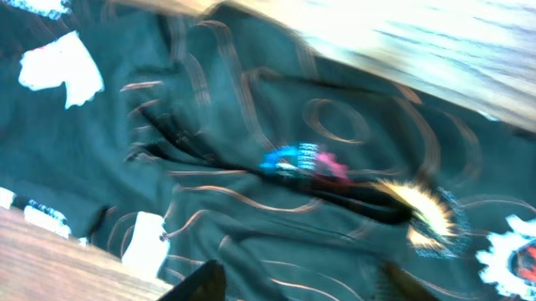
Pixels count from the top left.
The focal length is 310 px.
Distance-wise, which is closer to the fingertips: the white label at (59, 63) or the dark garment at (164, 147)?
The dark garment — that one's closer.

